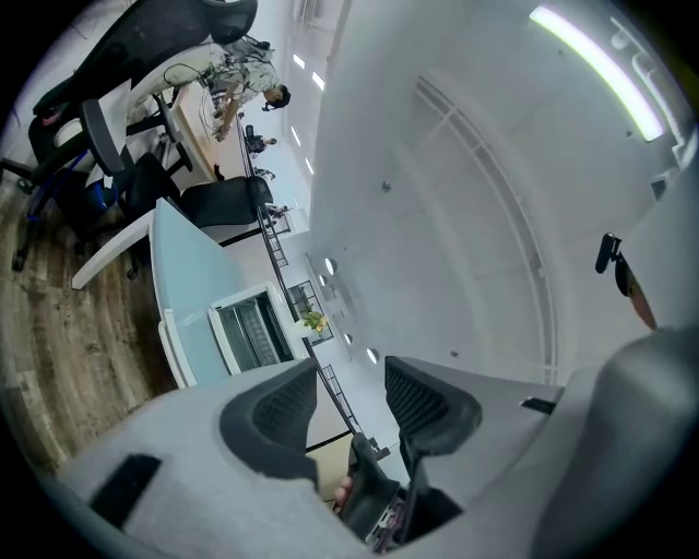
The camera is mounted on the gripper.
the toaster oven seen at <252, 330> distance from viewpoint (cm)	73
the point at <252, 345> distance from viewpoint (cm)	70
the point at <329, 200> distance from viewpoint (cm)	404
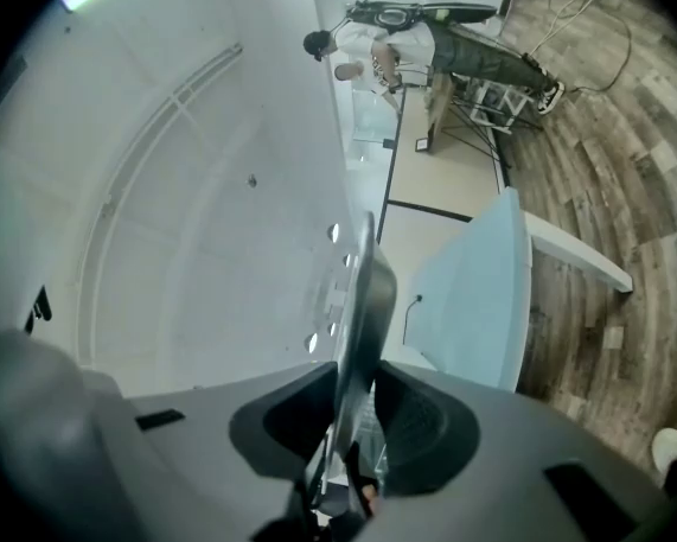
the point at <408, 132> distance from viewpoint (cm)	127
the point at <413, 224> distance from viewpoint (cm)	110
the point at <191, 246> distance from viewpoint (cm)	227
